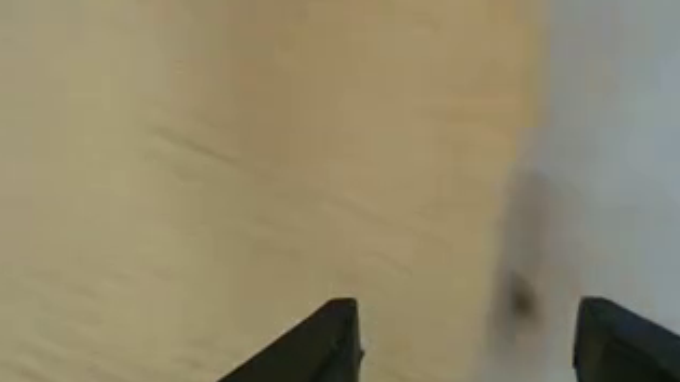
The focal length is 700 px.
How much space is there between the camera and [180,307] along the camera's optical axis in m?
0.158

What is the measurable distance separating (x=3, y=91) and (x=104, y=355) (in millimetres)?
64

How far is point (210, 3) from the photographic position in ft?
0.506

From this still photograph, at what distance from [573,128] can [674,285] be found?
0.124ft

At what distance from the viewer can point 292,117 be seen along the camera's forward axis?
151 millimetres

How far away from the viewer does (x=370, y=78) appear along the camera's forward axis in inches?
5.81

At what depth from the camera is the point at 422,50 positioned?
145 millimetres

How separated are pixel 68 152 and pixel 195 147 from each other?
0.100ft

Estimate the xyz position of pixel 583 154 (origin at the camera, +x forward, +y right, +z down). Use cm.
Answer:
(13.9, 5.0, -0.7)

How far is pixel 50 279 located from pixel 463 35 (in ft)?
0.352

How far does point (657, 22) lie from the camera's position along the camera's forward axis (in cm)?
13.6

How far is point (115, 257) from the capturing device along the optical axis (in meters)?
0.160

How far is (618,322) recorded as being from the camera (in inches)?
3.55

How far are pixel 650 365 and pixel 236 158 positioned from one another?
10.0 cm

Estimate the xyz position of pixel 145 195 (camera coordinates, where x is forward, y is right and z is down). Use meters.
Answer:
(0.158, -0.043, 0.001)

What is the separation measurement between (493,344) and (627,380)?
0.063 metres

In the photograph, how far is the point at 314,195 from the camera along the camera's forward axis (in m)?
0.151

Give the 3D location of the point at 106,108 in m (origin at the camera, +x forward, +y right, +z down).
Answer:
(0.160, -0.052, -0.018)
